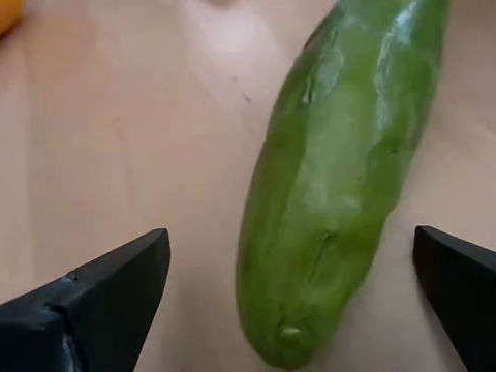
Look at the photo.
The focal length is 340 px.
[request] displacement to the green cucumber near (x=343, y=176), fingertip origin, gripper axes
Report lengths in mm. Roughly is fine. Use a full sentence.
[reply] To bring the fingertips to the green cucumber near (x=343, y=176), the gripper must move 12 mm to the right, 26 mm up and 7 mm back.
